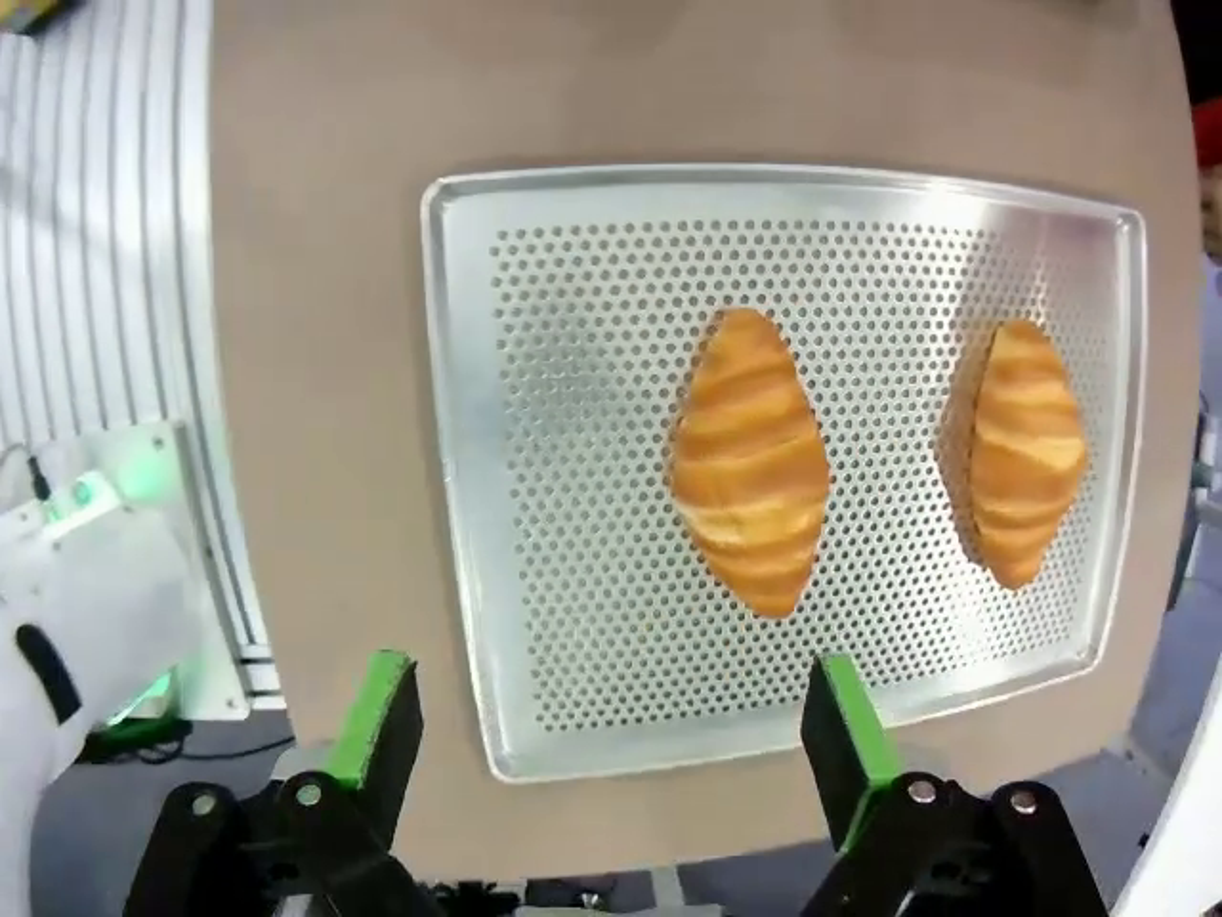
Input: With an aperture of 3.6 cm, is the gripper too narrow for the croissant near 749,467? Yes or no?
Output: Yes
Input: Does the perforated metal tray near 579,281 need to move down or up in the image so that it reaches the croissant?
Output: Down
